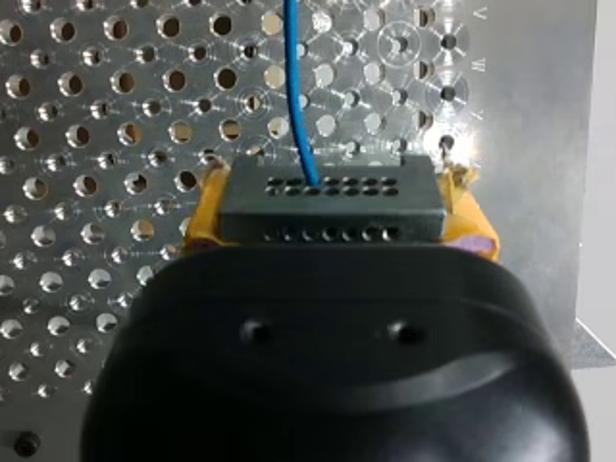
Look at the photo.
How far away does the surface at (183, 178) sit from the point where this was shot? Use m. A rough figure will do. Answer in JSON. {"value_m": 0.24}
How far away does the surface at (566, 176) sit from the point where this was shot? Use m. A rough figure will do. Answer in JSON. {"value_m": 0.25}
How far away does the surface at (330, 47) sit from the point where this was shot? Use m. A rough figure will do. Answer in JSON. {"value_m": 0.23}
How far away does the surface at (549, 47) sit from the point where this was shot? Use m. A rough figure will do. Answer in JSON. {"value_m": 0.24}
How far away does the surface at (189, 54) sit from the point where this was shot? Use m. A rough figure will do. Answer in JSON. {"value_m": 0.23}
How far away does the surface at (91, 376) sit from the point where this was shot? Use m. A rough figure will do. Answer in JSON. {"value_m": 0.26}
